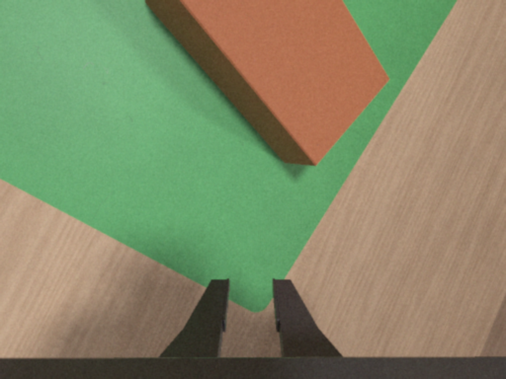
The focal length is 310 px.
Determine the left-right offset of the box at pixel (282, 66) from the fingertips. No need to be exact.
17 millimetres right
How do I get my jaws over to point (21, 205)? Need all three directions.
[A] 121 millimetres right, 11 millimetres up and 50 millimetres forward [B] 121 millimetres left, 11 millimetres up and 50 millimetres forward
[B] 121 millimetres left, 11 millimetres up and 50 millimetres forward
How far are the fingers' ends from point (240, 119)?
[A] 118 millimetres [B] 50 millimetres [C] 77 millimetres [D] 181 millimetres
[A] 118 millimetres
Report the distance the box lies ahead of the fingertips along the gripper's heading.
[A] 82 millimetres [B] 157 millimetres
[A] 82 millimetres
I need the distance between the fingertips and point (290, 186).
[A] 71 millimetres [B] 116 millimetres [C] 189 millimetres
[B] 116 millimetres
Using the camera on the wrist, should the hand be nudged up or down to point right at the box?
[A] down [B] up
[B] up
